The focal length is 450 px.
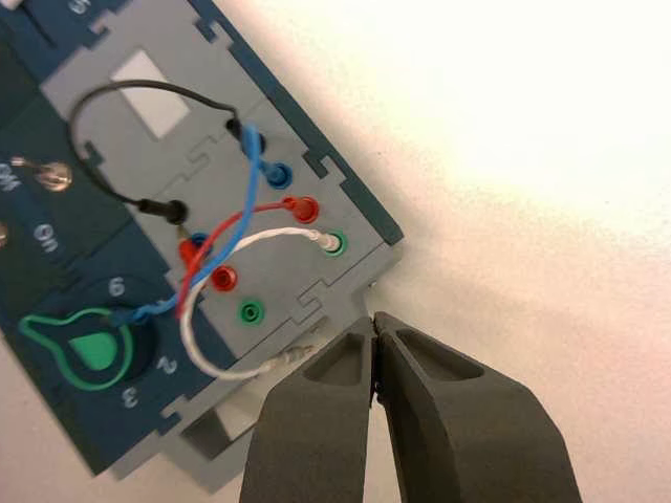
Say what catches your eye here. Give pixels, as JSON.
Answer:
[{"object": "green socket", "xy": [249, 310]}]

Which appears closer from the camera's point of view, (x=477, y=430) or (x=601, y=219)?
(x=477, y=430)

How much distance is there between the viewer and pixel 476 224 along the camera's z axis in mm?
296

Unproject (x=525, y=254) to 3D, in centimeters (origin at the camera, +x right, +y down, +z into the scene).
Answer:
(12.6, 0.2, 29.0)

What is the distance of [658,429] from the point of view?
10.66 inches

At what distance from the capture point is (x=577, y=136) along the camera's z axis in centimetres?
28.1

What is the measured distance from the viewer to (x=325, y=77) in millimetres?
313

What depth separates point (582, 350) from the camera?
0.28 m

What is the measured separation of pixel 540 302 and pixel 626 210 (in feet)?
0.26

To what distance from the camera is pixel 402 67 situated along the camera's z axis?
0.994ft

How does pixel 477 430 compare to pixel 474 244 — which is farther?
pixel 474 244

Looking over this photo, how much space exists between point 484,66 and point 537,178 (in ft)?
0.27

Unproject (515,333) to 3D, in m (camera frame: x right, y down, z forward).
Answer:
(0.119, 0.054, 0.290)

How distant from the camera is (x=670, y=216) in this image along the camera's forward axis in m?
0.27

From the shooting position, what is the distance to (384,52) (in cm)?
30.5

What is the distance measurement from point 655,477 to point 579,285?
0.417ft

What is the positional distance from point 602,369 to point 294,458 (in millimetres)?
277
